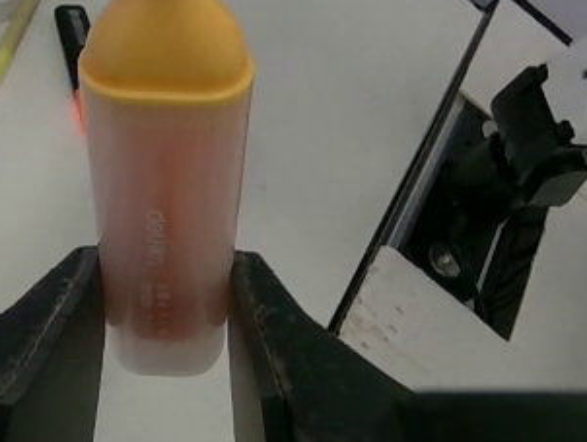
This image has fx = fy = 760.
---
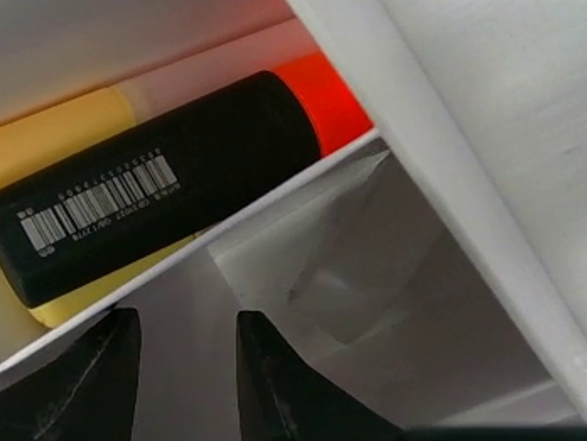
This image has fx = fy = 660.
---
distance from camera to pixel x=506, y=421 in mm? 207mm
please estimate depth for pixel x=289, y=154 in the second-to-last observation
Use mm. 597mm
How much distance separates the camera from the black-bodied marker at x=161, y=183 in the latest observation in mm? 132mm
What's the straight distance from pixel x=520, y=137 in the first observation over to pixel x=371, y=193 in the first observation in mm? 119mm
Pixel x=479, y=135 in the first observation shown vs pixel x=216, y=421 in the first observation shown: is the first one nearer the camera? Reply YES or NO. NO
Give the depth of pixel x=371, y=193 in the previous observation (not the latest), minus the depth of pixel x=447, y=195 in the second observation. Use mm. 524mm
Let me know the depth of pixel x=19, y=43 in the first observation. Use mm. 511mm
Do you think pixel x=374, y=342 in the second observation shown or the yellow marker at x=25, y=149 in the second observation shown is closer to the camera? The yellow marker at x=25, y=149 in the second observation shown
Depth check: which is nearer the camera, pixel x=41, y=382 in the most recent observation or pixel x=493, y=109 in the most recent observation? Pixel x=41, y=382 in the most recent observation
